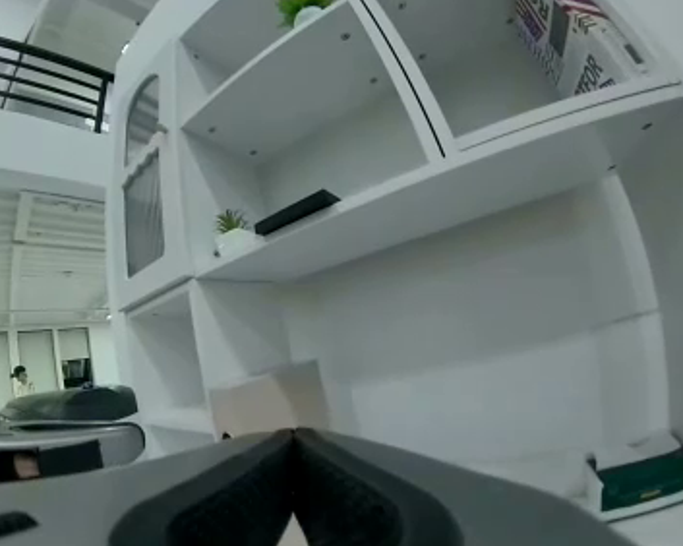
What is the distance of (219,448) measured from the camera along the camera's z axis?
0.08 metres

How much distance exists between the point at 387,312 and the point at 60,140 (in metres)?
2.32

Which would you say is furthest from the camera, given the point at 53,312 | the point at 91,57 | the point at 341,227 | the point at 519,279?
the point at 53,312

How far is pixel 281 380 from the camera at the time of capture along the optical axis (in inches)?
18.80

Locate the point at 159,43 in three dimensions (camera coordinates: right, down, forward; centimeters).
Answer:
(-104.5, -143.0, 131.2)

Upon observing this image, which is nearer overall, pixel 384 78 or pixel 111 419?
pixel 384 78

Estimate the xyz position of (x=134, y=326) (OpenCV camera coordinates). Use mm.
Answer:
(-473, 120, 561)

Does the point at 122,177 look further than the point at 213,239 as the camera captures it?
Yes

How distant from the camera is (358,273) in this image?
61.8cm

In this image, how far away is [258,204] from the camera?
26.56 inches

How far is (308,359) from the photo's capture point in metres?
0.64

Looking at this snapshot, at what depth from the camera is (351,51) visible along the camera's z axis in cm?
45.2

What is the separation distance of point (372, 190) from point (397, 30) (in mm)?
338

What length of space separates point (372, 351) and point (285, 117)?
1.727 ft

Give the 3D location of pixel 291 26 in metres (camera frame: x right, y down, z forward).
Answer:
(-0.076, -0.453, 0.442)

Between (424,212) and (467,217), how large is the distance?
12.3 centimetres

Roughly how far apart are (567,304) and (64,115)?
3112mm

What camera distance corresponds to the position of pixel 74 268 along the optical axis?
2707 millimetres

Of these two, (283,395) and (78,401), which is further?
(78,401)

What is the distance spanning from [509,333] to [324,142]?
546 millimetres

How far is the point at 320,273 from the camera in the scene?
2.163 ft

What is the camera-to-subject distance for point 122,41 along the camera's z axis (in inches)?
92.27

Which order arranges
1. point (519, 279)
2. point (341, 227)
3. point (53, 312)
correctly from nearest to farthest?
point (341, 227) < point (519, 279) < point (53, 312)
